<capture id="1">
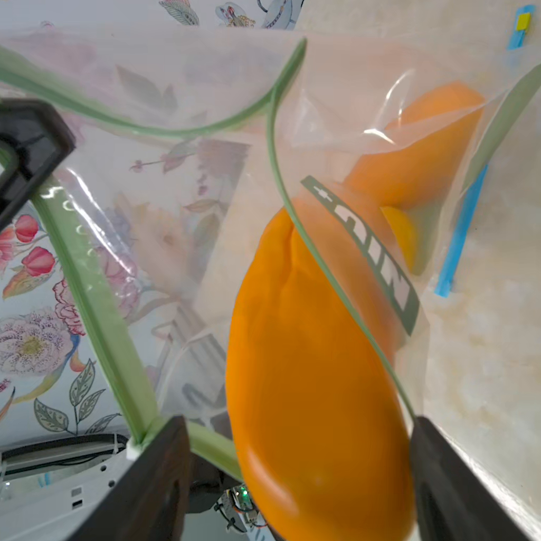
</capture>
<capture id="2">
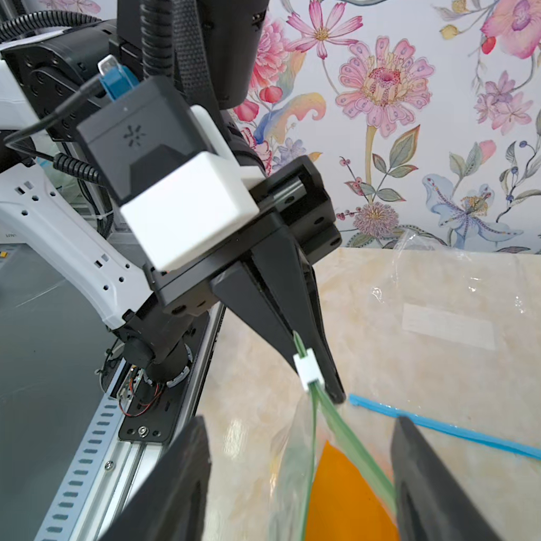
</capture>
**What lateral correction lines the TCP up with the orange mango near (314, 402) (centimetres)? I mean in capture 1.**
Right: 0.2 cm

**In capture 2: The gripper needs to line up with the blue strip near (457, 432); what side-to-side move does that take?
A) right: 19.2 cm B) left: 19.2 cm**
A

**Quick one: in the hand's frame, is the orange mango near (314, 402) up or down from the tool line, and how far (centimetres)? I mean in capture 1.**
Up: 0.7 cm

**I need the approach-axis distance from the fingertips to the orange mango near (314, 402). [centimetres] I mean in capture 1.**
0.6 cm

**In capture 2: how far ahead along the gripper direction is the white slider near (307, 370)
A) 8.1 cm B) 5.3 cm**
B

